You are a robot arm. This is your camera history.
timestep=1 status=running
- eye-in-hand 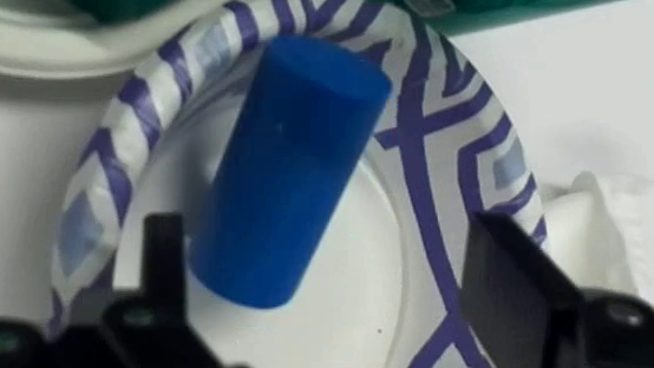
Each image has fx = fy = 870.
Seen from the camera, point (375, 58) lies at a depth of 230 mm.
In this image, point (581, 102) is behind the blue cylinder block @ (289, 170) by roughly 146 mm.
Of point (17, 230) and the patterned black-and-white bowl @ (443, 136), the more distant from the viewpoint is the patterned black-and-white bowl @ (443, 136).
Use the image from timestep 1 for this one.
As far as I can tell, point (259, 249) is 202 mm from the camera.
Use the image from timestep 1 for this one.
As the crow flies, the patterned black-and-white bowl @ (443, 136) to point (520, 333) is 106 mm.
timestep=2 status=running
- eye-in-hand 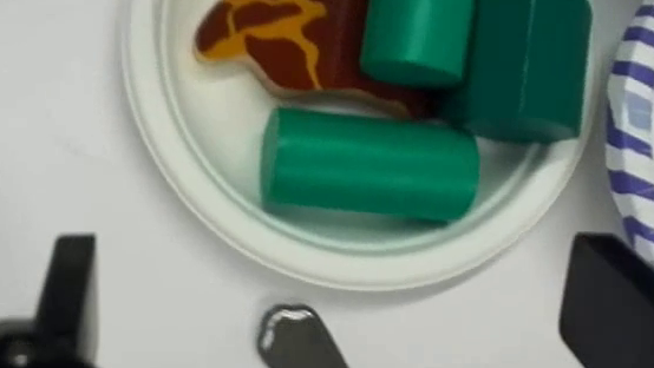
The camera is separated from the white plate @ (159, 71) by 263 mm.
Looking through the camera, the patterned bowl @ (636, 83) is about 276 mm away.
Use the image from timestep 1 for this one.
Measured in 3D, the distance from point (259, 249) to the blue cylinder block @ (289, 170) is 21 mm.
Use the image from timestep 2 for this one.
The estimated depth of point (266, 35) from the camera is 271 mm.
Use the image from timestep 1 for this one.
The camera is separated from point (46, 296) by 200 mm.
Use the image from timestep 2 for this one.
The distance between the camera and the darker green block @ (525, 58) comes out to 261 mm.
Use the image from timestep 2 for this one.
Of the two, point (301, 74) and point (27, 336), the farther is point (301, 74).
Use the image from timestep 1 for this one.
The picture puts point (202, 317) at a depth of 227 mm.
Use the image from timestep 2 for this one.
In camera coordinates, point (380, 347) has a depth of 289 mm.
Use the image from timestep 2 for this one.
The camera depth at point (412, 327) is 292 mm.
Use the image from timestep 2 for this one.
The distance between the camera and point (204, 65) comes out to 276 mm.
